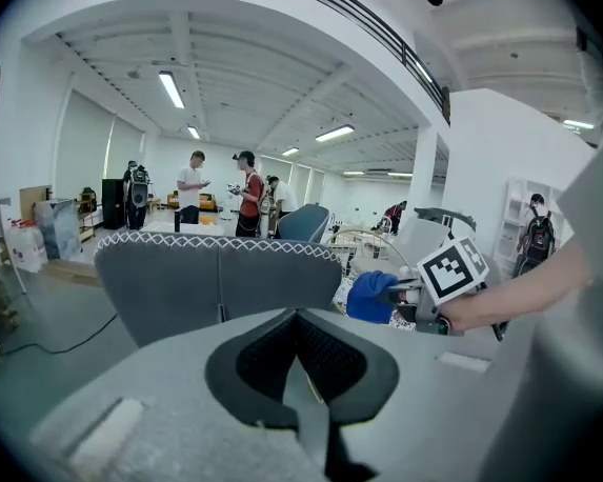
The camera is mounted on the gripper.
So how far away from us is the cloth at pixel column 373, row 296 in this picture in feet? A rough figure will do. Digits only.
1
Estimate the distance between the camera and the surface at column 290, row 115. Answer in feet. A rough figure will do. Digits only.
9
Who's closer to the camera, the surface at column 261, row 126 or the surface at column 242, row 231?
surface at column 242, row 231
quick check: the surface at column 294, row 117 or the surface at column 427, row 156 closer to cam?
surface at column 427, row 156
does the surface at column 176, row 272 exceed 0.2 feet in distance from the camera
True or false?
true
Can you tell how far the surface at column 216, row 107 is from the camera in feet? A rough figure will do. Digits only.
9
